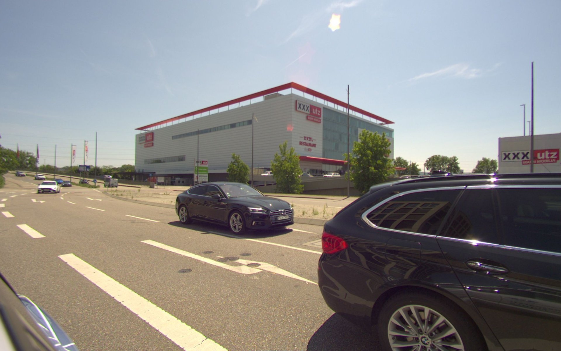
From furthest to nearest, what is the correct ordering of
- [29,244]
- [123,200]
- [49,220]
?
[123,200]
[49,220]
[29,244]

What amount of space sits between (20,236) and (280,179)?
36.7 m

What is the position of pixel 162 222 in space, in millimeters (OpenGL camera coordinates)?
(-3929, -1619, -10057)

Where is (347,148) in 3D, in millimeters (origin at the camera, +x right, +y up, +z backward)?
(7526, 2627, -30543)

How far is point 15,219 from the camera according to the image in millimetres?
11271

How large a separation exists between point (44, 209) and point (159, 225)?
10.1 metres

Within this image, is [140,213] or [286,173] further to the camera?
[286,173]

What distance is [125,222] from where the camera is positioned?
1019 cm

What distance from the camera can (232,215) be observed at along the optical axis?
783 cm

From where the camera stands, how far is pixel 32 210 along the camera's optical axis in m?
14.9

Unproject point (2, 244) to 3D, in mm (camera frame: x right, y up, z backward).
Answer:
(-6363, -1592, -6785)

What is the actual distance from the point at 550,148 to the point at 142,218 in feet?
116

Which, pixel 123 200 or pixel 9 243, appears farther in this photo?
pixel 123 200

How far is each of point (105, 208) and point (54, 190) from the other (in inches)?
1000

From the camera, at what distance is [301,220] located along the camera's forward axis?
9757 millimetres

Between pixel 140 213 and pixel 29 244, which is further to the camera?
pixel 140 213

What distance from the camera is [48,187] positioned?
114 feet

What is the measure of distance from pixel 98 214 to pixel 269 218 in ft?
31.4

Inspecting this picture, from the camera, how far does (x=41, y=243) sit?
6.81 m

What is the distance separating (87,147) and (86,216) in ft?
243

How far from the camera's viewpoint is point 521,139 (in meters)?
29.1

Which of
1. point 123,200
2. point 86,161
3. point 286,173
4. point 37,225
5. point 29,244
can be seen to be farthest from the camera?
point 86,161

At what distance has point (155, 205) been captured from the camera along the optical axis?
17168mm
